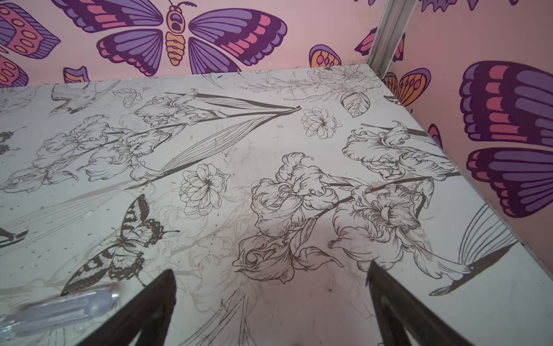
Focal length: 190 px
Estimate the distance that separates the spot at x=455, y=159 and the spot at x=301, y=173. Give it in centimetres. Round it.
The distance separating the spot at x=455, y=159 and the spot at x=301, y=173 is roughly 25 centimetres.

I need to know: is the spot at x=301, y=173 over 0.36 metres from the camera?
No.

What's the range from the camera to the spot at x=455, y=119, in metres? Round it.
The camera is separated from the spot at x=455, y=119 by 0.29 metres.

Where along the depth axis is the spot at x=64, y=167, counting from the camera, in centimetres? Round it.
Relative to the camera, the spot at x=64, y=167 sits at a depth of 23 centimetres.

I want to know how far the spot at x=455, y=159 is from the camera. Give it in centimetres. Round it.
From the lens, the spot at x=455, y=159 is about 29 centimetres away.

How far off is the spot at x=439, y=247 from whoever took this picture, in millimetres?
Relative to the camera, the spot at x=439, y=247 sits at a depth of 176 millimetres.

